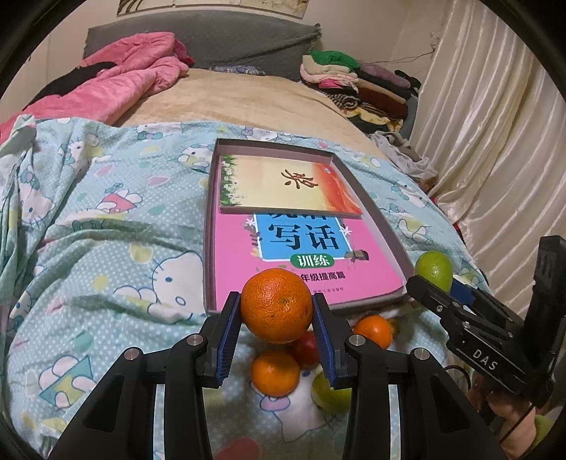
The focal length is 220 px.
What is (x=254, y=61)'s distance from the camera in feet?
4.427

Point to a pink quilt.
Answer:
[117,81]

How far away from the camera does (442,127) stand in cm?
117.0

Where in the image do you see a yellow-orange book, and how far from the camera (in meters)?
(283, 186), 0.304 meters

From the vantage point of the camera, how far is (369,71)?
1.206 metres

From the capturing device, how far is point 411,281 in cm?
15.6

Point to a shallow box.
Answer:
(209, 226)

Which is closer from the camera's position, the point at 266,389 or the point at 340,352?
the point at 340,352

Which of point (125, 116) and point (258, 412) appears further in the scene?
point (125, 116)

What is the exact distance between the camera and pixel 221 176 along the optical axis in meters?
0.290

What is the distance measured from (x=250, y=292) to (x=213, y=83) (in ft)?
3.726

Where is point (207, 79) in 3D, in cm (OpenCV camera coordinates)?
(-39.8, -91.0, 91.9)

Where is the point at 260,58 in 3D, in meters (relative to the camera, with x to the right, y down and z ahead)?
(-0.154, -1.538, 1.345)

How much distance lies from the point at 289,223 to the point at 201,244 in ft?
0.362

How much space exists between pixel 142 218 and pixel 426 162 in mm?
1492

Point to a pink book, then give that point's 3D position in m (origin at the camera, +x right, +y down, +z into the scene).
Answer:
(283, 255), at (0.005, 0.014, 0.234)

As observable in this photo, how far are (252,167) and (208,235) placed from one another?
0.158m

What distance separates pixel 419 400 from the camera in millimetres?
43

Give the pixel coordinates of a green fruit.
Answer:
[329,391]

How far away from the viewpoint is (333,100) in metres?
1.282

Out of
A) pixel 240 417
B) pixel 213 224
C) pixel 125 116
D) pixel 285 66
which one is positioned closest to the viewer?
pixel 240 417

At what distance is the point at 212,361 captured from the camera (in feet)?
0.222
